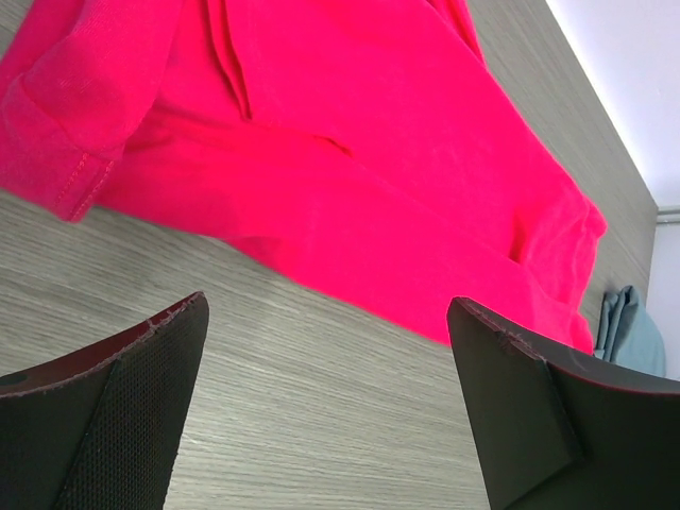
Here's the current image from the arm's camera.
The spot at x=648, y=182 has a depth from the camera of 29 in.
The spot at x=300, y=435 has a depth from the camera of 10 in.
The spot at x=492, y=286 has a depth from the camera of 15 in.
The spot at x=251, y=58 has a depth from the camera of 8 in.
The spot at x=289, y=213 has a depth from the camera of 9 in.
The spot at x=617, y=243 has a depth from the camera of 24 in.
